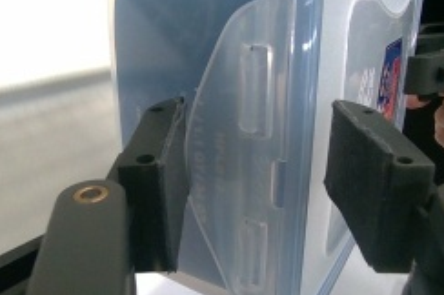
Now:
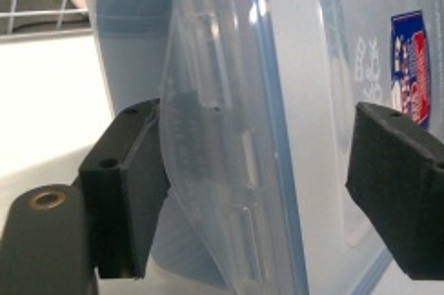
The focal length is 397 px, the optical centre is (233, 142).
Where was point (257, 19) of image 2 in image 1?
moved
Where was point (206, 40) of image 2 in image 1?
moved
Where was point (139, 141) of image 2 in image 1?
on the gripper
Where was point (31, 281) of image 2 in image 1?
on the gripper
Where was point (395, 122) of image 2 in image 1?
on the gripper
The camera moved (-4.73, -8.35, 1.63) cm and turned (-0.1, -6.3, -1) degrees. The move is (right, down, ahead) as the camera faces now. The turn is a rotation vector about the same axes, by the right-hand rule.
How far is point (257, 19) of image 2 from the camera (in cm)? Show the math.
In image 1: it moved, so can't triangulate
Depth ≈ 9.5 cm
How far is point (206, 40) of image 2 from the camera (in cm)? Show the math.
In image 1: it moved, so can't triangulate
Depth ≈ 10.1 cm
